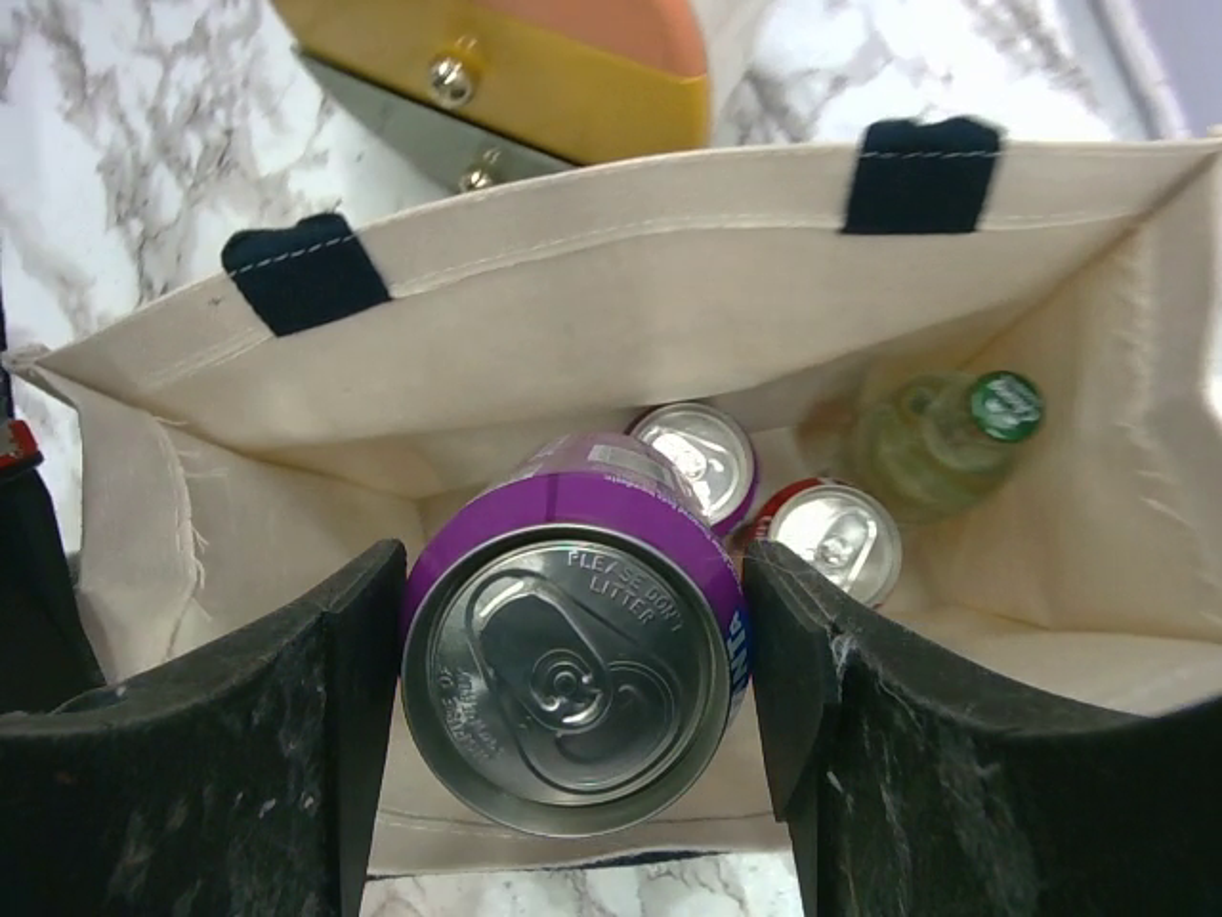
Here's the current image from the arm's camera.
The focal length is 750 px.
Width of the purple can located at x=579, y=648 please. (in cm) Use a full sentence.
The purple can located at x=579, y=648 measures 5.9 cm across.
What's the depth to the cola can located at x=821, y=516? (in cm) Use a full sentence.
From the lens, the cola can located at x=821, y=516 is about 31.1 cm away.
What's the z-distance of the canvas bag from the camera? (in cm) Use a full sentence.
From where the picture was taken, the canvas bag is about 25.3 cm away.
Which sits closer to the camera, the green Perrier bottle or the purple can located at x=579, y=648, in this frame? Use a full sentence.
Depth-wise, of the green Perrier bottle and the purple can located at x=579, y=648, the nearer is the purple can.
